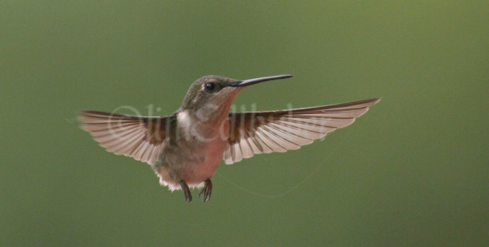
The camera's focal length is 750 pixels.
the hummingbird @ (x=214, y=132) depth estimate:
20 centimeters
